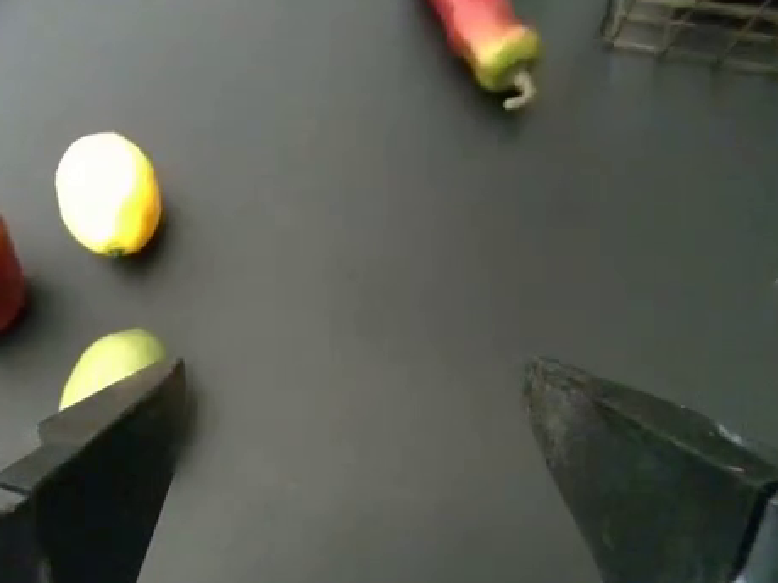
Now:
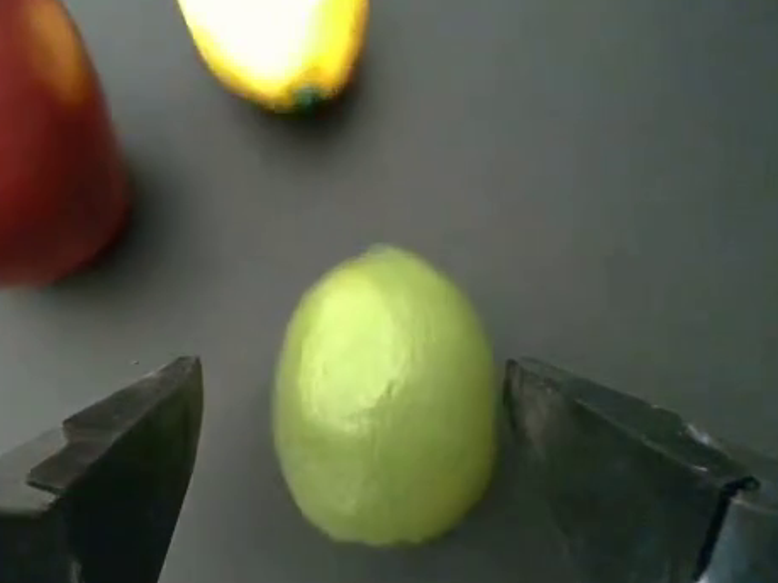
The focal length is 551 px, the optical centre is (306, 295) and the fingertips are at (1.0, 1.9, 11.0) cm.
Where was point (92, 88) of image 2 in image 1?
[5, 246]
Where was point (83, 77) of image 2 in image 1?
out of view
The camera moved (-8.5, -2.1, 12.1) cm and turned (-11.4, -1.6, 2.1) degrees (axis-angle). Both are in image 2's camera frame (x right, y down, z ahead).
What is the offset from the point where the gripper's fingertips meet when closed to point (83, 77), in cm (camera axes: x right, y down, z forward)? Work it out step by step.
Match in image 1: out of view, so can't triangulate
Estimated depth ≈ 12.0 cm
Right of the camera = (x - centre x) · depth / focal length = (83 - 306) · 12.0 / 551 = -4.9 cm
Down from the camera = (y - centre y) · depth / focal length = (77 - 295) · 12.0 / 551 = -4.7 cm
From the fingertips = (right, down, depth) - fingertips = (-4.9, -4.7, 12.0) - (1.0, 1.9, 11.0) = (-5.9, -6.6, 1.0) cm
Would closing now pinch that exact spot? no
